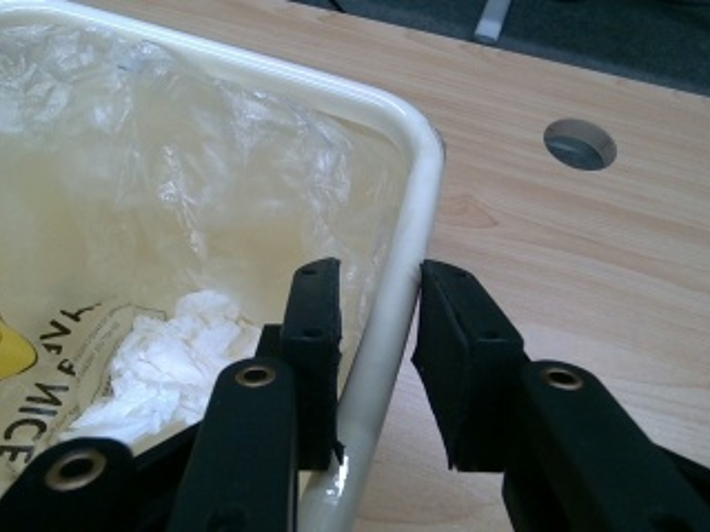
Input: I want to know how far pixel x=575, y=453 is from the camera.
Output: Somewhere near 5.5 cm.
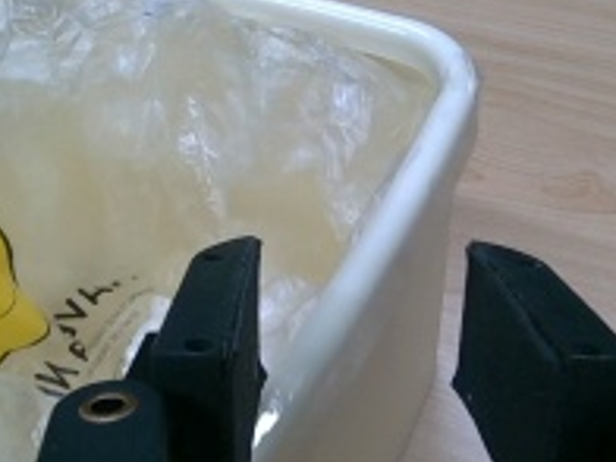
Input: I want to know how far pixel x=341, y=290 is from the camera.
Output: Somewhere near 11.2 cm.
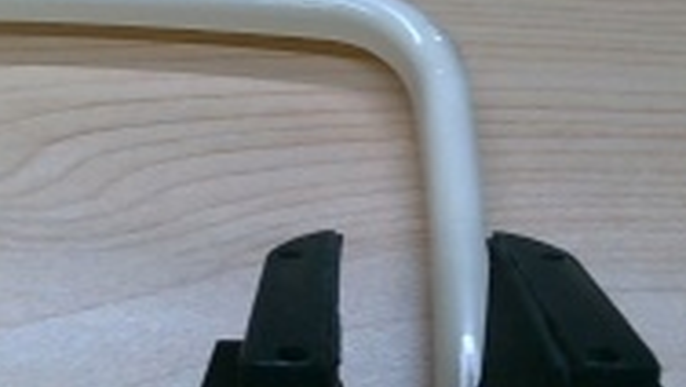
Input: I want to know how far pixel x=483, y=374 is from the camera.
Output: Somewhere near 9.8 cm.
